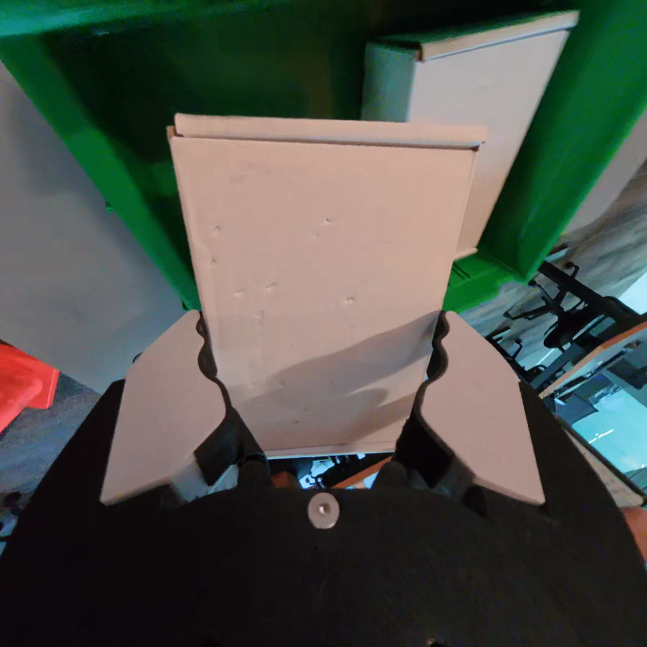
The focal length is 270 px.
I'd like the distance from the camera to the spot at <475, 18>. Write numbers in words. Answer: One hundred seventy-six millimetres
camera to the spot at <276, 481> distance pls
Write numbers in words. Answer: One thousand six hundred sixty-six millimetres
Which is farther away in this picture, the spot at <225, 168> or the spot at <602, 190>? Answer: The spot at <602, 190>
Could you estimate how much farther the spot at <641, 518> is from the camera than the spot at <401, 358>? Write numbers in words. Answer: Six hundred sixty-two millimetres
